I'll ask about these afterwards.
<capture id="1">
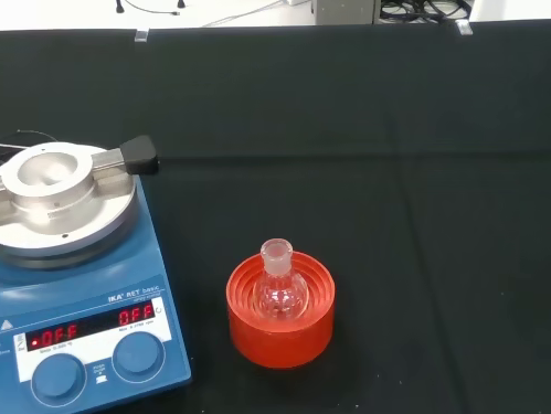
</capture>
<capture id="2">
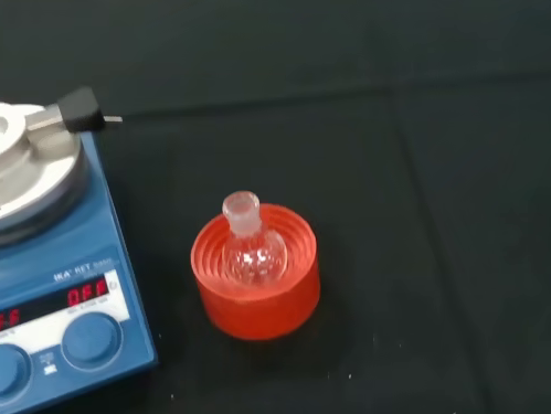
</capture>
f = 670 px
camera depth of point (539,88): 68.4 cm.
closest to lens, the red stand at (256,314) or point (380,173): The red stand at (256,314).
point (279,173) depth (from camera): 63.2 cm.
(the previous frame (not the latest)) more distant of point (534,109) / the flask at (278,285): Point (534,109).
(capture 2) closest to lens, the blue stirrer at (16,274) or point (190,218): The blue stirrer at (16,274).
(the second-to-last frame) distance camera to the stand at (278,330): 55.8 cm.
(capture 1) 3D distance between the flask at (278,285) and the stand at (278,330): 3.9 cm.
